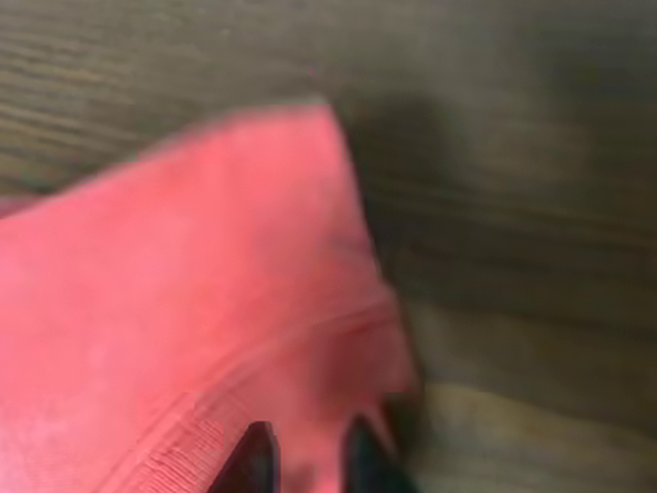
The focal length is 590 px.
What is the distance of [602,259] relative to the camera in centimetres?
20.5

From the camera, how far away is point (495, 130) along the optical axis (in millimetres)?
217

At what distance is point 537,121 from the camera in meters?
0.22

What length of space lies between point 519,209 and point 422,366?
66 millimetres

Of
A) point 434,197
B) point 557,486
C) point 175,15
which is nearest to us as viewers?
point 557,486

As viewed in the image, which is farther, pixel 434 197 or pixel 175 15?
pixel 175 15

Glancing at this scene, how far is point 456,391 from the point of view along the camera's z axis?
19.7cm

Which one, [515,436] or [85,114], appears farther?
[85,114]

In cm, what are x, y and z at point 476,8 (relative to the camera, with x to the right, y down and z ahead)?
(5.7, -9.2, 22.9)

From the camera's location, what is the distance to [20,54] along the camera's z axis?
0.23m

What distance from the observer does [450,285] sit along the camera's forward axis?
8.09 inches

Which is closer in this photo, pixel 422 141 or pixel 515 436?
pixel 515 436

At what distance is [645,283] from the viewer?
7.98 inches

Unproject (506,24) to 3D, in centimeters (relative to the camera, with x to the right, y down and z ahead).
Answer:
(6.8, -8.5, 22.7)

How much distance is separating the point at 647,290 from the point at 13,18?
0.877 ft

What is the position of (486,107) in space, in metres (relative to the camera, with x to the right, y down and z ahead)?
(0.059, -0.052, 0.220)

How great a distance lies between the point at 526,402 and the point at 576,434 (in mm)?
18

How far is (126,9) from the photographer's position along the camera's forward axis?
0.778 feet

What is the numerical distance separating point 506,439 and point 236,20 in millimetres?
186

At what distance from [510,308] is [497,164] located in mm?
52

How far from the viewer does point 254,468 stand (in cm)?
7.4

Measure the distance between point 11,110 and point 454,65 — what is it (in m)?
0.18

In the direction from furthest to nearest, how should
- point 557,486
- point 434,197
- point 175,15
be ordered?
point 175,15 > point 434,197 > point 557,486
